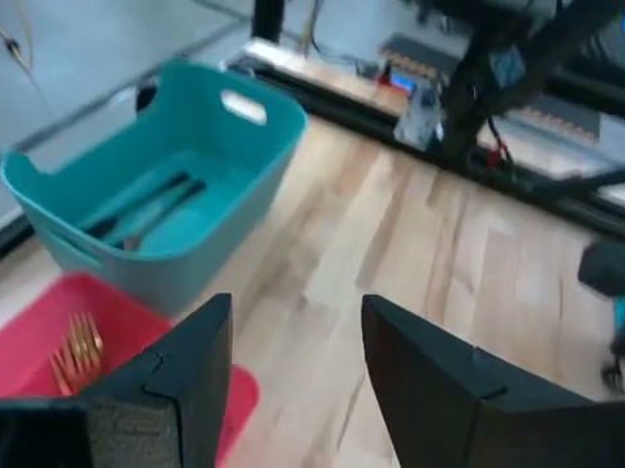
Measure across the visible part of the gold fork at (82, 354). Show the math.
Actual size ≈ 4.2 cm
Endpoints: (54, 354), (102, 354)
Size in the image = 102 − 54 = 48 px
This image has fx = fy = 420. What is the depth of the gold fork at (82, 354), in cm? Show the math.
Depth = focal length × actual size ÷ size in the image = 420 × 4.2 ÷ 48 = 36.8 cm
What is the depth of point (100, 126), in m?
1.93
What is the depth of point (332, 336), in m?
0.41
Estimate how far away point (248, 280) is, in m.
0.44
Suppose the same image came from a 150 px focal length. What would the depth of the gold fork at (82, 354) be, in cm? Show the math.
Depth = focal length × actual size ÷ size in the image = 150 × 4.2 ÷ 48 = 13.1 cm
